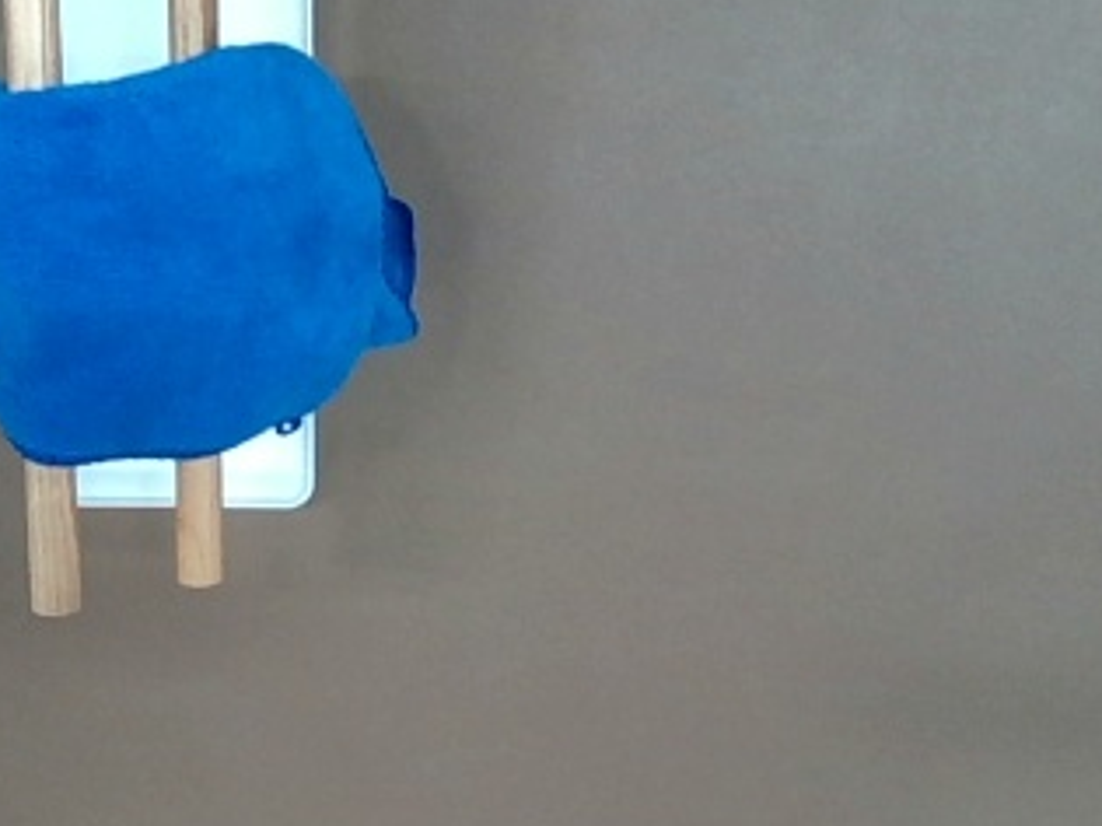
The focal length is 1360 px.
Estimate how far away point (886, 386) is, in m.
0.536
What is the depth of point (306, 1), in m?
0.496
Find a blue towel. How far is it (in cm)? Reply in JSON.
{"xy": [169, 257], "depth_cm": 39.3}
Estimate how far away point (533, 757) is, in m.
0.571
